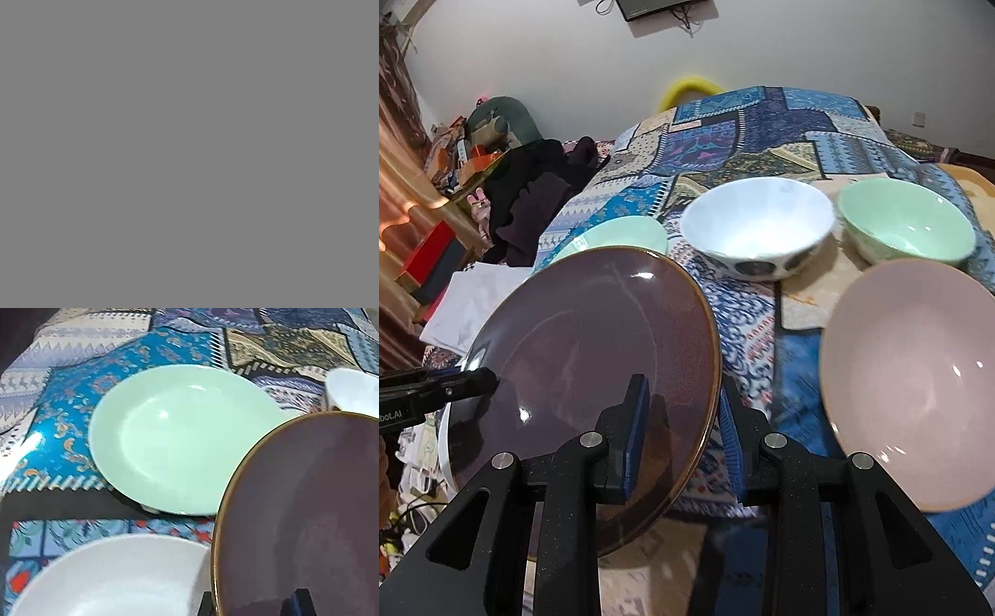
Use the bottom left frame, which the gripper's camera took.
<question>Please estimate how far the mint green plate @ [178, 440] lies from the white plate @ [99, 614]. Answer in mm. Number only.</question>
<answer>155</answer>
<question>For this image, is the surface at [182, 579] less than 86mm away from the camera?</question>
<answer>nope</answer>
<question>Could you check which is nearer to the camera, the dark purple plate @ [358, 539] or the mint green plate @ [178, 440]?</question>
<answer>dark purple plate</answer>
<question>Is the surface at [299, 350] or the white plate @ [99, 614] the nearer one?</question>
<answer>white plate @ [99, 614]</answer>
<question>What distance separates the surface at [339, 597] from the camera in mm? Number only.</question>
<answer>113</answer>
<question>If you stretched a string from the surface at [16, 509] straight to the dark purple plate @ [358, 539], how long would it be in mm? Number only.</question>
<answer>230</answer>
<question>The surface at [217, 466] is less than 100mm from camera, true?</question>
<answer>nope</answer>
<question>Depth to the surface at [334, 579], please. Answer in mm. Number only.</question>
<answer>118</answer>
